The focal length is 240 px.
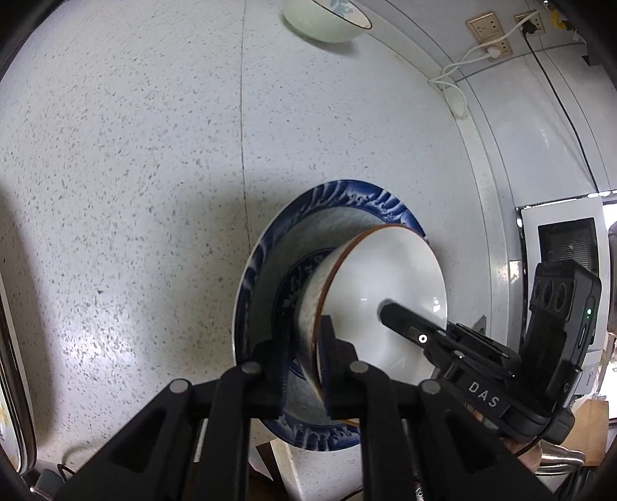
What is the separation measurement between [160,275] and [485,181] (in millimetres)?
631

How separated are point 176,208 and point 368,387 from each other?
13.5 cm

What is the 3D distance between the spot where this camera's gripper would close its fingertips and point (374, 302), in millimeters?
71

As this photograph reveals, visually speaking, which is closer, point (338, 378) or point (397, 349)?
point (338, 378)

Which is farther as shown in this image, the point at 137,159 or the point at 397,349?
the point at 397,349

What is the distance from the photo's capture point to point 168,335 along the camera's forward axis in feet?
0.38

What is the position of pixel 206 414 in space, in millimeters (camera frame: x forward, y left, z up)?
(63, 34, -53)

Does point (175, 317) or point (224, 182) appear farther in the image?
point (224, 182)

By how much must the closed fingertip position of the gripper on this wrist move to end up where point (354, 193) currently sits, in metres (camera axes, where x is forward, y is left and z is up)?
(0.017, -0.032, 0.077)

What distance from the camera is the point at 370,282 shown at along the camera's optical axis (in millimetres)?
170

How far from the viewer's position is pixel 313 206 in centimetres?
13.3

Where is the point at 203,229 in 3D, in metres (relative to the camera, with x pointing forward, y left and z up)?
(0.133, 0.062, 0.018)

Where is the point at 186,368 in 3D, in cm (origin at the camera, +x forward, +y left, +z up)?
(11.9, 7.2, -6.6)

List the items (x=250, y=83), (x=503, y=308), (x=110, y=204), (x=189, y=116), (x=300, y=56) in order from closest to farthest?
(x=110, y=204) < (x=189, y=116) < (x=250, y=83) < (x=300, y=56) < (x=503, y=308)

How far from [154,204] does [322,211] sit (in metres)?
0.10

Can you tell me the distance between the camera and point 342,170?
7.74 inches

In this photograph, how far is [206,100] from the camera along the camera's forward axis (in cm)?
13.5

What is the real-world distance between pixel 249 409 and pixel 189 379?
0.08 metres

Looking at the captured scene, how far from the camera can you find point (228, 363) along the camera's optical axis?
13.4 centimetres

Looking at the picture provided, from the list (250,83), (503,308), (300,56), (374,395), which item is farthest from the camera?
(503,308)

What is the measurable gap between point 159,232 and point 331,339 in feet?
0.36

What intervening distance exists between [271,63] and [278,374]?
0.25 m

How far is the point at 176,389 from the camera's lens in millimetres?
62

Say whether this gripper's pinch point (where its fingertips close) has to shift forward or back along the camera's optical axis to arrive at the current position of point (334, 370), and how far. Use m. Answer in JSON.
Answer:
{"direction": "back", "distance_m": 0.051}

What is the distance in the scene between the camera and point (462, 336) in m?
0.15

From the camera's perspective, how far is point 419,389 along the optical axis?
6.5cm

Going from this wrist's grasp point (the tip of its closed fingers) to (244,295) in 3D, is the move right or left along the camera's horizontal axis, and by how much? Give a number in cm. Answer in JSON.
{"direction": "left", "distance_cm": 2.7}
